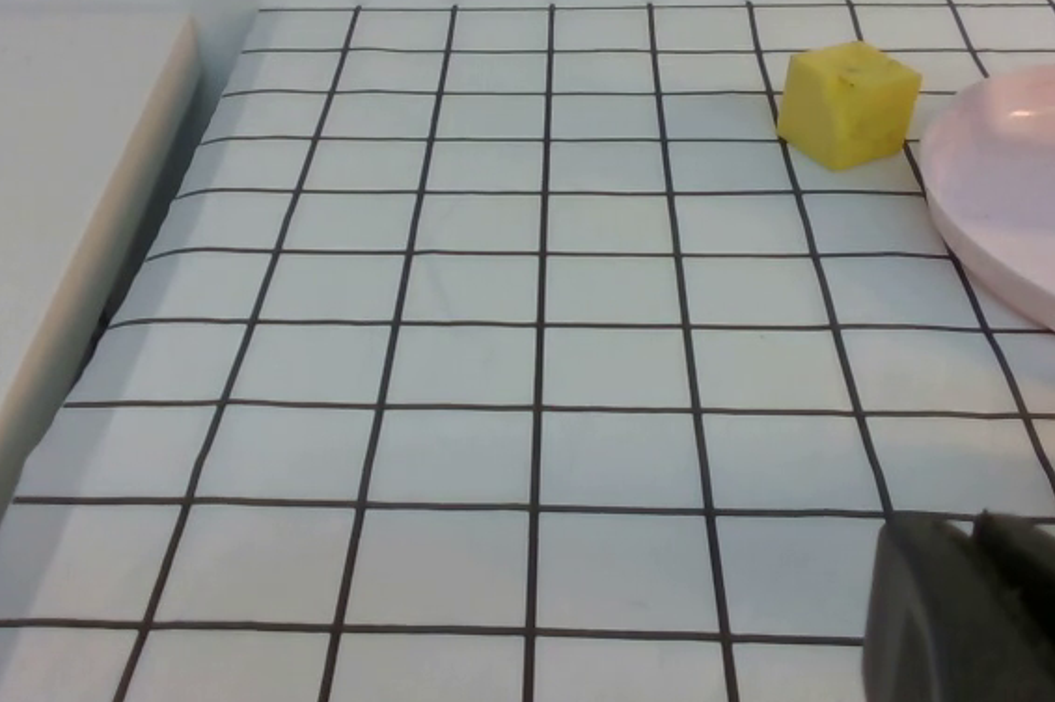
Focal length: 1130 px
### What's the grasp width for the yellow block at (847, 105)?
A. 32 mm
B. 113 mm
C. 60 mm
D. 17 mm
C. 60 mm

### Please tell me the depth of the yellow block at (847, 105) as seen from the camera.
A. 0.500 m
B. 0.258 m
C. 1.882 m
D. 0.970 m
A. 0.500 m

